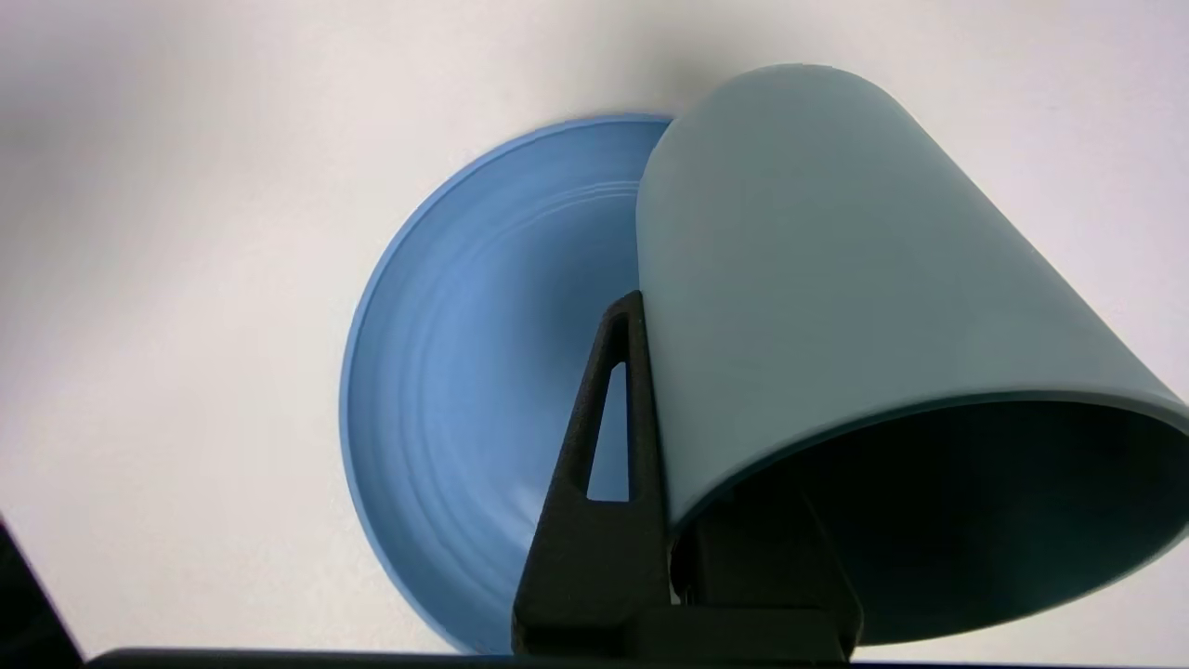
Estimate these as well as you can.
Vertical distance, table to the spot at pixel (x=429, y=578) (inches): 0.7
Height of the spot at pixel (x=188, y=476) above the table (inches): 0.0
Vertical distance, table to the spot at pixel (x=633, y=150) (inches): 0.8
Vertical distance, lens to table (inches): 9.2
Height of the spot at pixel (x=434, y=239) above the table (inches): 0.7
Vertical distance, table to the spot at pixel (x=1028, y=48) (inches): 0.0
